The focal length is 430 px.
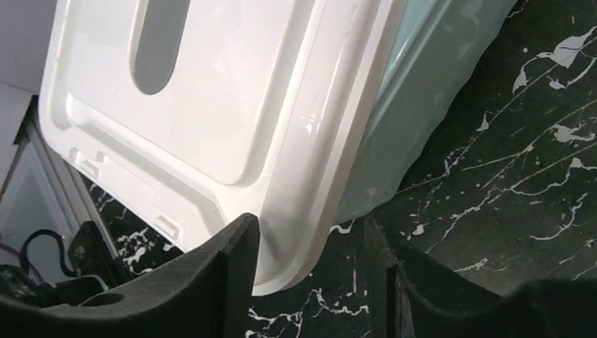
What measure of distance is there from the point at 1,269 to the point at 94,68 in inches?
12.53

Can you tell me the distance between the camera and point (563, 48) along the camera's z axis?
23.7cm

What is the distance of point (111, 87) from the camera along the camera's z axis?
0.746 feet

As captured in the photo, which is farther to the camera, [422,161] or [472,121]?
[422,161]

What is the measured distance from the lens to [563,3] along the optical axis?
0.237 meters

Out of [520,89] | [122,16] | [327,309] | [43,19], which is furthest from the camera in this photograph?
[43,19]

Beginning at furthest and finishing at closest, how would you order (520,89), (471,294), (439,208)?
(439,208)
(520,89)
(471,294)

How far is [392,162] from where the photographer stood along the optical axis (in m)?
0.273

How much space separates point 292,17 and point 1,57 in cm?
56.9

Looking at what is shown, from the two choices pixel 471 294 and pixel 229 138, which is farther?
pixel 229 138

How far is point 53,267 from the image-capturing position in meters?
0.599

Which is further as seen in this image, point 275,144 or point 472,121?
point 472,121

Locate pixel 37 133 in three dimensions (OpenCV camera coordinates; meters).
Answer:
(-0.383, -0.053, 0.657)

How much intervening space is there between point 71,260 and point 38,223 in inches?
4.74

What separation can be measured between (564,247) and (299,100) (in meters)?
0.190

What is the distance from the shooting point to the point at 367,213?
0.314 metres

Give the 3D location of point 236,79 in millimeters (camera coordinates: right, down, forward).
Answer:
(-24, -36, 172)

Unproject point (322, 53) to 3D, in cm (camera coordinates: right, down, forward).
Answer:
(0.8, -3.9, 14.3)

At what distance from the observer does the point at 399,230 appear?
29.9 cm

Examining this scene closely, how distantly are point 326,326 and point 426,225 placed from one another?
11.9cm

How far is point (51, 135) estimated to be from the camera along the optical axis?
25.6 cm

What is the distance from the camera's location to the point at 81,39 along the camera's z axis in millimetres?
242

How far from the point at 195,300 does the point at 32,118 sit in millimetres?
700
